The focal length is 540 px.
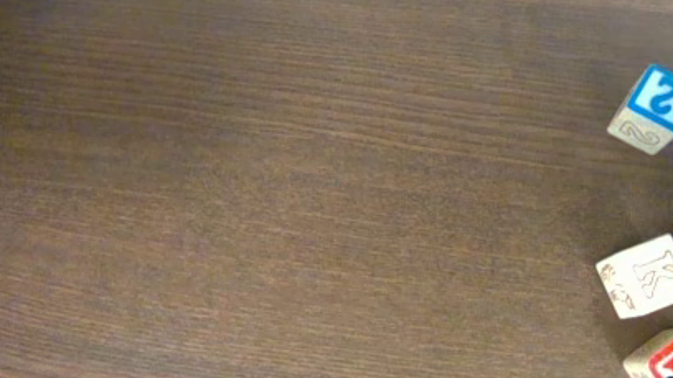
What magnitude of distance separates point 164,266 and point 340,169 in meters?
0.11

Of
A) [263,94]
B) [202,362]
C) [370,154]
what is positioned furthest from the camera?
[263,94]

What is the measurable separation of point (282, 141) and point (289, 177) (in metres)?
0.02

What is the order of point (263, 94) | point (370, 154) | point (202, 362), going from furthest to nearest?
point (263, 94) > point (370, 154) > point (202, 362)

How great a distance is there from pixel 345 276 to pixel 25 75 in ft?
0.79

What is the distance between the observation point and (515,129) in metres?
0.30

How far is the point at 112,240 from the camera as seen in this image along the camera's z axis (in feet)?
1.03

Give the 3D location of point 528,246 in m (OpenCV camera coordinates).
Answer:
(0.103, 0.031, 0.277)

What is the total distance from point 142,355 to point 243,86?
0.16 meters

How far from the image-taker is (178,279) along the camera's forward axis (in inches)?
11.87

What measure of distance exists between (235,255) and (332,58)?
0.13m

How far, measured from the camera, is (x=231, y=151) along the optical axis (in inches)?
12.65

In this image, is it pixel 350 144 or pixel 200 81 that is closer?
pixel 350 144

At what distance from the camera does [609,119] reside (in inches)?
11.50

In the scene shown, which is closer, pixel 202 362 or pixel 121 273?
pixel 202 362

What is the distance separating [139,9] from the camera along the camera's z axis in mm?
363

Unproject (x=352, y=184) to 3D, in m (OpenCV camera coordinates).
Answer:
(0.009, -0.003, 0.303)

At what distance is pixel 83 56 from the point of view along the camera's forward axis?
0.36m

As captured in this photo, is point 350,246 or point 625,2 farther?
point 625,2

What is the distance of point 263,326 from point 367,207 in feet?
0.28

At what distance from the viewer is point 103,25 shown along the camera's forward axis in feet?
1.19

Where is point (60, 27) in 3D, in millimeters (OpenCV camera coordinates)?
(-175, -103, 368)

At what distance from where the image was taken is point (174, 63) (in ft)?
1.14
